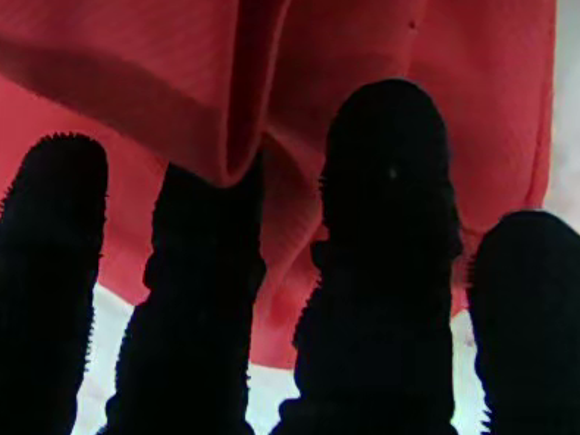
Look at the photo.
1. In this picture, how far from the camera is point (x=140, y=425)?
Roughly 4.6 inches.
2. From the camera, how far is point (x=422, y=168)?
Roughly 4.6 inches.
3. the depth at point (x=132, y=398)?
Roughly 4.8 inches.
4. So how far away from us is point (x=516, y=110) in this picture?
Roughly 5.8 inches.
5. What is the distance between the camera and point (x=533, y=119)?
Roughly 5.9 inches.
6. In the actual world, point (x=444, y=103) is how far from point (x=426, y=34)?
Roughly 0.6 inches.
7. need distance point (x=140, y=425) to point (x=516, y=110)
Roughly 3.2 inches.
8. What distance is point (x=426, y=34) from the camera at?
Roughly 5.4 inches.
